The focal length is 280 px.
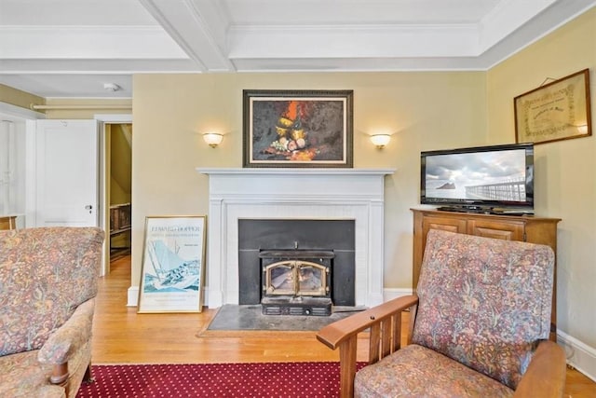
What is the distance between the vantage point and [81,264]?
1.67 meters

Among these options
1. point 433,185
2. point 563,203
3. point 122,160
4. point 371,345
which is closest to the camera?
point 371,345

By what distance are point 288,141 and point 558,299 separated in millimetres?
2705

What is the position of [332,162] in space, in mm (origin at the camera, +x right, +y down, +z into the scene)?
(379, -394, 3084)

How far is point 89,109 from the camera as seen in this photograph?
3.89 m

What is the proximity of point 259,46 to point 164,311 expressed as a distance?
112 inches

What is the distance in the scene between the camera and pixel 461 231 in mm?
2445

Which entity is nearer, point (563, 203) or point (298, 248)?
point (563, 203)

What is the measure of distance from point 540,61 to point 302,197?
2.40 metres

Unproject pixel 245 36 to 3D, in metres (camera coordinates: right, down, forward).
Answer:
(-0.51, -1.57, 2.75)

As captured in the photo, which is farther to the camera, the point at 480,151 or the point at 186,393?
the point at 480,151

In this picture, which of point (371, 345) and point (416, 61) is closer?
point (371, 345)

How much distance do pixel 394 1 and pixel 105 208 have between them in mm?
4316

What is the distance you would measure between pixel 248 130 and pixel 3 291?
2251 mm

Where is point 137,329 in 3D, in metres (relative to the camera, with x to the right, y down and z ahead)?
(-1.48, 1.20, 2.62)

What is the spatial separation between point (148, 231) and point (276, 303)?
1.58 metres

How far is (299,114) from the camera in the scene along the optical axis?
3.07 m

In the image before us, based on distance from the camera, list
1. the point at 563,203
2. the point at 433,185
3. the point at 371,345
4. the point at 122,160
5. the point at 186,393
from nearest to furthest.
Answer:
1. the point at 371,345
2. the point at 186,393
3. the point at 563,203
4. the point at 433,185
5. the point at 122,160

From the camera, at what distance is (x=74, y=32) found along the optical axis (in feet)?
8.93

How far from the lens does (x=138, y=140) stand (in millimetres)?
3098

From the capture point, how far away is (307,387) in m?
1.85

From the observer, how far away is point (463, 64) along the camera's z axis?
2955 millimetres

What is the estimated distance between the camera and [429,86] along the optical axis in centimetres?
307
